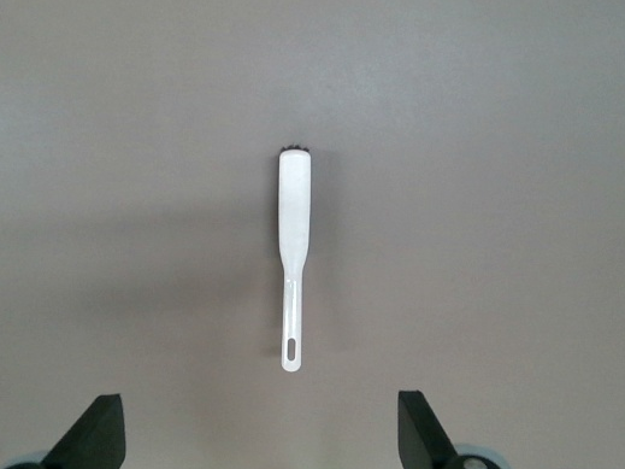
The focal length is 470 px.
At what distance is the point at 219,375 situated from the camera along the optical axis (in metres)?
0.680

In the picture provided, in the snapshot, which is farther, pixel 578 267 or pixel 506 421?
pixel 506 421

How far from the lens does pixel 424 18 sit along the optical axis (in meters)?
0.580

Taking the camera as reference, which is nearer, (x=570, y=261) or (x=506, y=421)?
(x=570, y=261)

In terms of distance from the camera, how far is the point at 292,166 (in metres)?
0.574

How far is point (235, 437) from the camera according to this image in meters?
0.703

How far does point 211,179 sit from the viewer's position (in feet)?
2.021

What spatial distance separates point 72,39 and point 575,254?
725 mm

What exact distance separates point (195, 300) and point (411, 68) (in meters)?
0.425

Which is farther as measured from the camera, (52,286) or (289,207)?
(52,286)

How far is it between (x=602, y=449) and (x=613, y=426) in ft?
0.134

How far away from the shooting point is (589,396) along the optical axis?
0.704 m

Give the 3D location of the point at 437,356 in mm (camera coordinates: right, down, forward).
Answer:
(181, 176, 683)

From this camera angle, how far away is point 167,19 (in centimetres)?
57.0

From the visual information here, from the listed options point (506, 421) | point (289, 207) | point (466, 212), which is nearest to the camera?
point (289, 207)

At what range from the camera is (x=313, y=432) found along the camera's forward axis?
0.705 meters

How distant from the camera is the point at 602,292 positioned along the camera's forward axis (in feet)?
2.193

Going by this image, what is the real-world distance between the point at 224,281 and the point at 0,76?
39.5 centimetres

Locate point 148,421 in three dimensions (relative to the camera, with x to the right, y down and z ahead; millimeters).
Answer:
(-248, 282, 692)

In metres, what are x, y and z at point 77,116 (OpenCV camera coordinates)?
(-0.307, -0.154, 0.592)

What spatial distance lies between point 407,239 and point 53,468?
56.3 centimetres

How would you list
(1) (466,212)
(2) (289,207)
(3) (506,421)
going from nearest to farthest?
1. (2) (289,207)
2. (1) (466,212)
3. (3) (506,421)

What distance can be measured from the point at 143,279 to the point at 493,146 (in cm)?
50.6
